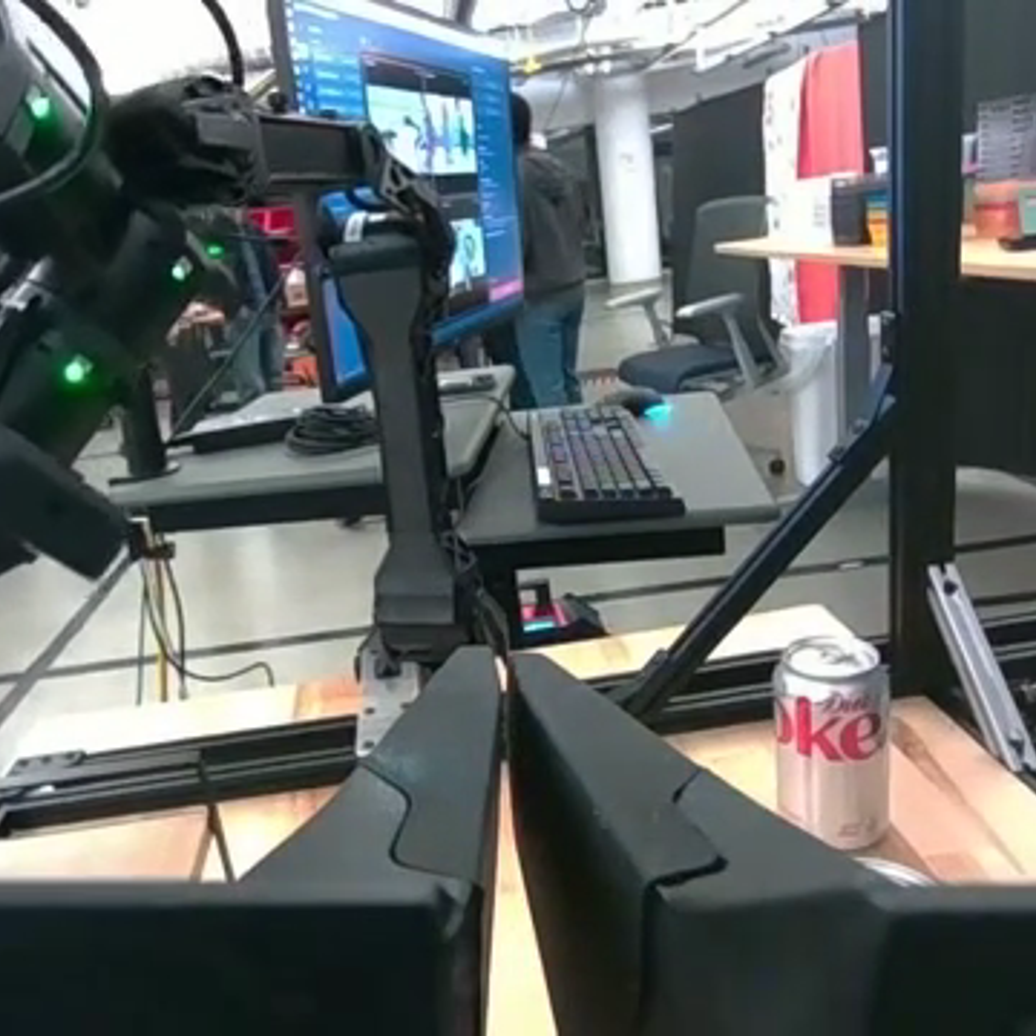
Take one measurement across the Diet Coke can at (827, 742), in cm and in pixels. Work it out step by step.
Physical size ≈ 6.0 cm
Edges: (778, 742), (884, 742)
Size in pixels = 884 - 778 = 106 px
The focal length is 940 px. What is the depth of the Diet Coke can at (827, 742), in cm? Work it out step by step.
Depth = focal length × physical size / size in pixels = 940 × 6.0 / 106 = 53.2 cm
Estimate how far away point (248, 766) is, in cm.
74.8
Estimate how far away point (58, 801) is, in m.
0.725
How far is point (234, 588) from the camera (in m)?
3.474
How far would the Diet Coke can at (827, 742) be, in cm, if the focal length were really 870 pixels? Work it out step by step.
Depth = focal length × physical size / size in pixels = 870 × 6.0 / 106 = 49.2 cm
